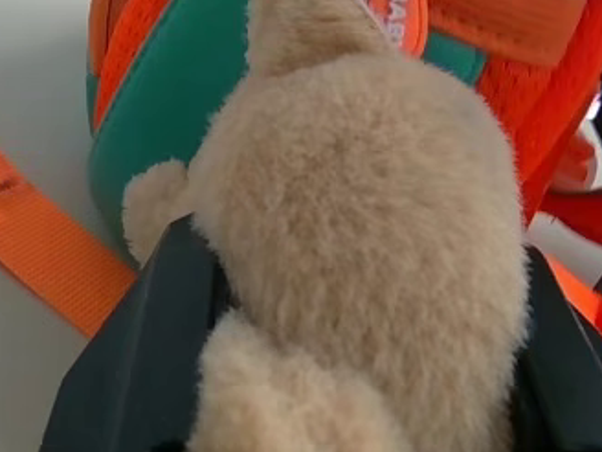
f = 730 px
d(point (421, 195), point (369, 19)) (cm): 3
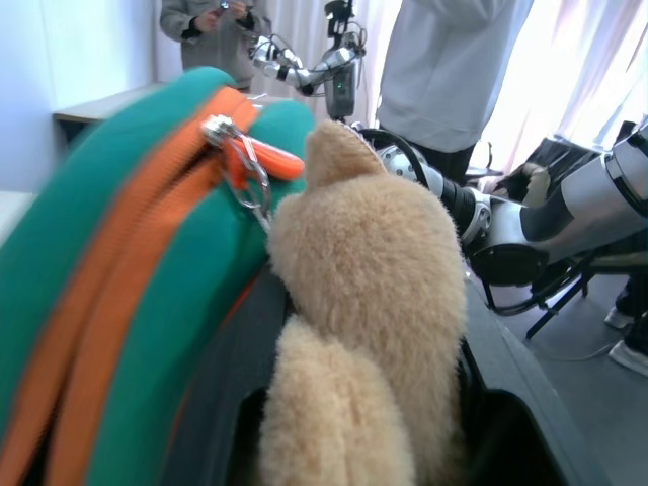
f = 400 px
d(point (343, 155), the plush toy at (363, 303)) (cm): 3
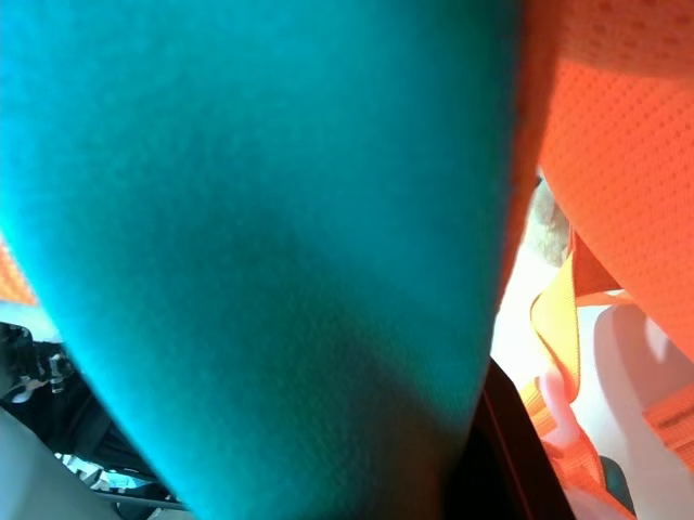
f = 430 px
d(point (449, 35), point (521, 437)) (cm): 6
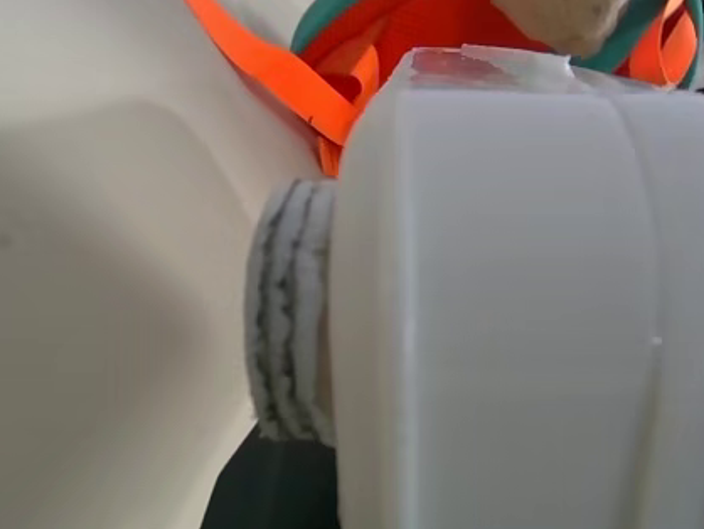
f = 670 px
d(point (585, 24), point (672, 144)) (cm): 33
